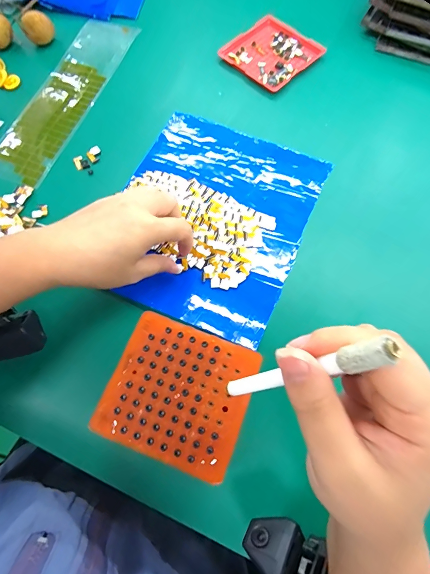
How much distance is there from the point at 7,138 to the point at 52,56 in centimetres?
14.6

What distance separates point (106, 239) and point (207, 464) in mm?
162

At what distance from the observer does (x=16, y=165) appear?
37.6 centimetres

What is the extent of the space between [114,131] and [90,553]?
15.49 inches

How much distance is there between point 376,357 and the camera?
11.8cm

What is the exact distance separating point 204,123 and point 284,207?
5.80 inches

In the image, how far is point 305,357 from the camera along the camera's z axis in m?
0.133

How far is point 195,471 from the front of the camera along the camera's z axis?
20.4 centimetres

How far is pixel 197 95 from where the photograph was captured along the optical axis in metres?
0.419

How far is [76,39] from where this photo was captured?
1.466 feet

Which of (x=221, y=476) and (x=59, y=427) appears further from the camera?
(x=59, y=427)

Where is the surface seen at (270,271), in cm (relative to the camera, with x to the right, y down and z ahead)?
(5.4, -1.5, 33.0)

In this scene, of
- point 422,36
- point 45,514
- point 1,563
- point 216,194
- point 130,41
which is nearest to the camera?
point 1,563

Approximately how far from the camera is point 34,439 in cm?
28.5

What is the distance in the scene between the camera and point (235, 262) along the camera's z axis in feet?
1.085

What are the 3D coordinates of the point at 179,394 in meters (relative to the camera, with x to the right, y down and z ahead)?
(-0.023, 0.069, 0.219)

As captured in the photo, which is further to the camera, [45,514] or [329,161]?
[329,161]

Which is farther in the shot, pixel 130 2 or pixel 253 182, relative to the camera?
pixel 130 2

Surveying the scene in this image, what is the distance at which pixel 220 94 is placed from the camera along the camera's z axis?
42.0cm

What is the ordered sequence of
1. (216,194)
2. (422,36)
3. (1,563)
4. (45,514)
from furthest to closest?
1. (422,36)
2. (216,194)
3. (45,514)
4. (1,563)

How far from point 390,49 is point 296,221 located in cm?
28.5

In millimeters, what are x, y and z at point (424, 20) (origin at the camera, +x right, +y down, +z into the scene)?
(247, -314, 401)

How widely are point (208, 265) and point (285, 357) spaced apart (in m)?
0.206
